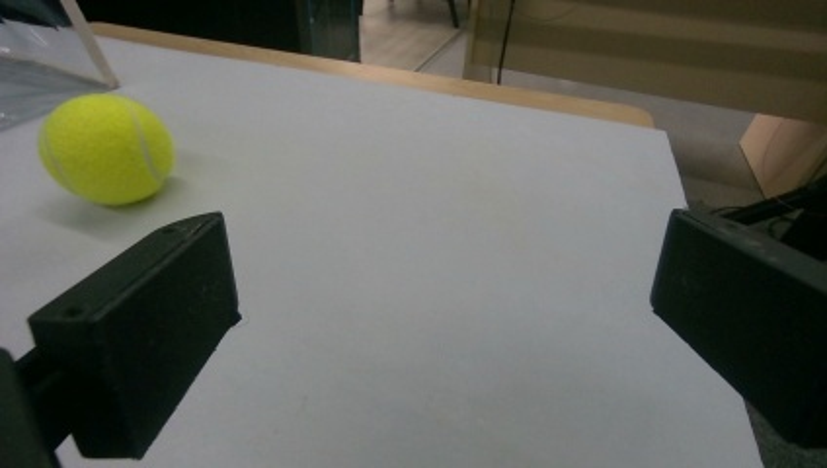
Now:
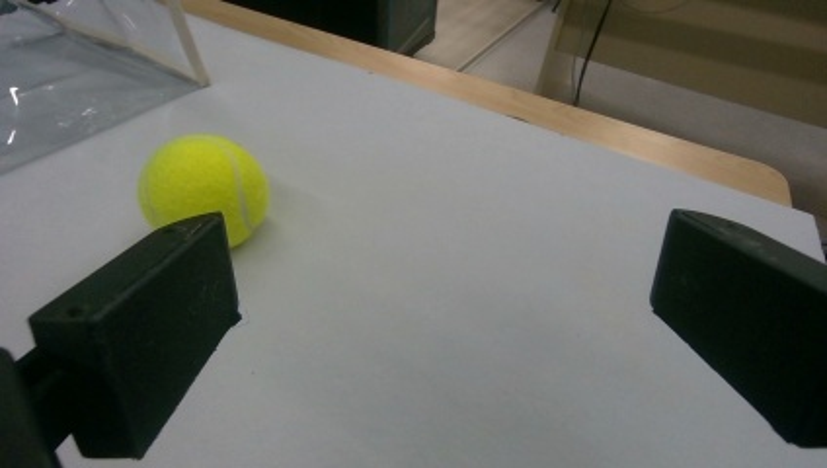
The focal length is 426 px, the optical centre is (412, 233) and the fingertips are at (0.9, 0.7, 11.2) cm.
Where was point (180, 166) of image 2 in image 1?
[78, 115]
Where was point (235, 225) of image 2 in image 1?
[139, 170]
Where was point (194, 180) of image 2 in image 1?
[92, 126]
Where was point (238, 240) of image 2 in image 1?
[149, 191]
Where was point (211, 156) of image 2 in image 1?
[110, 105]
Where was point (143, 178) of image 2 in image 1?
[41, 132]
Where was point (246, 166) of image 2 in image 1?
[146, 117]
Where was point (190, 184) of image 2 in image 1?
[88, 129]
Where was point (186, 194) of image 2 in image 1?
[86, 138]
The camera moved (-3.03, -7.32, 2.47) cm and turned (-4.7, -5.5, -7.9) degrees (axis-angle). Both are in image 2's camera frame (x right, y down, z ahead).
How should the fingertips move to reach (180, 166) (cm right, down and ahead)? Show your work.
In image 1: (78, 115)
Lens distortion: small
Without the rotation = (78, 115) rotated by (4.7, 5.5, 7.9) degrees = (151, 45)
Disparity in y = 45 - 166 = -121 px
Pixels from centre = 45 - 233 = -188 px
Depth = (focal length * move down - pixels from centre * move ahead) / disparity = (426 * (-7.32) - (-188) * 2.47) / (-121) = (-3118.32 - (-464.36)) / (-121) = -2653.96 / (-121) = 21.9 cm
Right of the camera = (x - centre x) * depth / focal length = (180 - 412) * 21.9 / 426 = -11.9 cm
Down from the camera = (y - centre y) * depth / focal length = (166 - 233) * 21.9 / 426 = -3.4 cm
From the fingertips = (right, down, depth) - fingertips = (-11.9, -3.4, 21.9) - (0.9, 0.7, 11.2) = (-12.8, -4.1, 10.7) cm
Would the fingertips close on that exact spot? no
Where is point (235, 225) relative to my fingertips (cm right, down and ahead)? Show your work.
In image 1: (139, 170)
Lens distortion: small
Without the rotation = (139, 170) rotated by (4.7, 5.5, 7.9) degrees = (202, 105)
Disparity in y = 105 - 225 = -120 px
Pixels from centre = 105 - 233 = -128 px
Depth = (focal length * move down - pixels from centre * move ahead) / disparity = (426 * (-7.32) - (-128) * 2.47) / (-120) = (-3118.32 - (-316.16)) / (-120) = -2802.16 / (-120) = 23.4 cm
Right of the camera = (x - centre x) * depth / focal length = (235 - 412) * 23.4 / 426 = -9.7 cm
Down from the camera = (y - centre y) * depth / focal length = (225 - 233) * 23.4 / 426 = -0.4 cm
From the fingertips = (right, down, depth) - fingertips = (-9.7, -0.4, 23.4) - (0.9, 0.7, 11.2) = (-10.6, -1.1, 12.2) cm
Would the fingertips close on that exact spot? no
